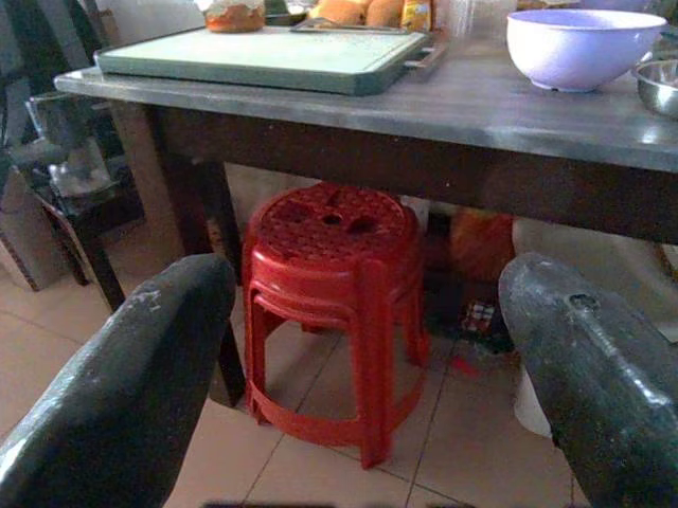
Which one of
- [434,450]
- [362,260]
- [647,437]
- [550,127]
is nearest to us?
[647,437]

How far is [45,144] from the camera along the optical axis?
2.703ft

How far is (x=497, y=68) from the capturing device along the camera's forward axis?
51.6cm

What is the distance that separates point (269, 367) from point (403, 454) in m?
0.345

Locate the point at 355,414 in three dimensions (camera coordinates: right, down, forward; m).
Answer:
(0.019, 0.330, 0.902)

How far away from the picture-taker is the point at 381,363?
2.258 ft

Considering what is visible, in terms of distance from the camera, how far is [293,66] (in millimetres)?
450

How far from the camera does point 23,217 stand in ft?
3.603

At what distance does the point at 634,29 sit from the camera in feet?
1.200

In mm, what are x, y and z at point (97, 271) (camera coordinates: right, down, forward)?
(-526, 31, 905)

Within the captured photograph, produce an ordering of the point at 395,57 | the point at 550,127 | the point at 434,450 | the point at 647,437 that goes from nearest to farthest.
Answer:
the point at 647,437 < the point at 550,127 < the point at 395,57 < the point at 434,450

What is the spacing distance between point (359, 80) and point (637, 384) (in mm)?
409

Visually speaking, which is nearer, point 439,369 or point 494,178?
point 494,178

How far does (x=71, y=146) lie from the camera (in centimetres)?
84.0

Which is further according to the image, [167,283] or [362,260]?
[362,260]

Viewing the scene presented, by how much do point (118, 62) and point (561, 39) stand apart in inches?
19.33

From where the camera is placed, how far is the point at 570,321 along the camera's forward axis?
0.073 meters

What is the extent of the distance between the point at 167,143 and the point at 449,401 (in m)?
0.741

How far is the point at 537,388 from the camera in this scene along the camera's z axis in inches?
3.37

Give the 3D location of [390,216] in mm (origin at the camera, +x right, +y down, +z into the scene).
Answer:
(72, -66, 707)

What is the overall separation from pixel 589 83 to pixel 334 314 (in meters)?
0.417

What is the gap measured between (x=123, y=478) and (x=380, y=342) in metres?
0.617

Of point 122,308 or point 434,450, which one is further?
point 434,450
